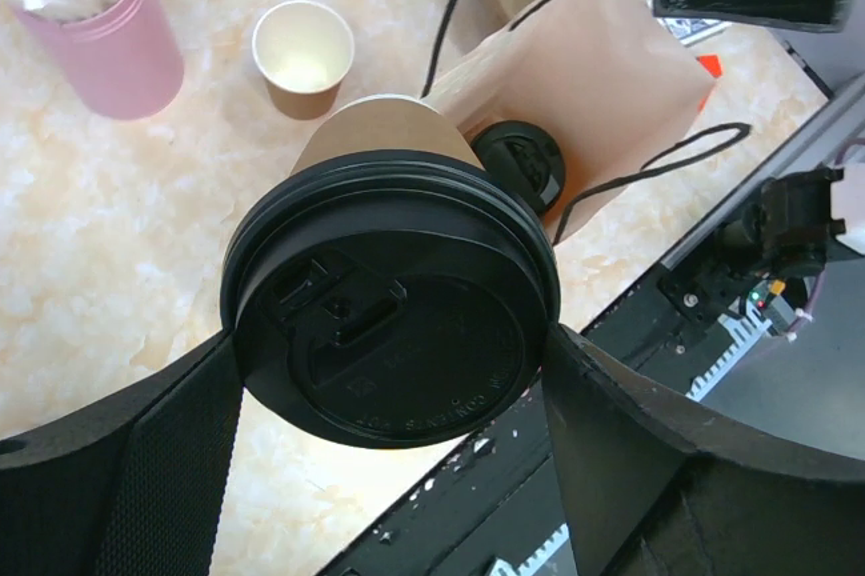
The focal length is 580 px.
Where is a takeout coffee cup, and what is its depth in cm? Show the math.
Location: (300, 36)
Endpoints: (254, 35), (343, 78)
Apparent span = √((343 − 254)² + (78 − 35)²) = 99 px
Physical span ≈ 8.6 cm
Depth = focal length × physical span ÷ apparent span = 580 × 8.6 ÷ 99 = 50.4 cm
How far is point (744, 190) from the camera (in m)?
0.65
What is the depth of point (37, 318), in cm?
50.8
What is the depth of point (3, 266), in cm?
51.2
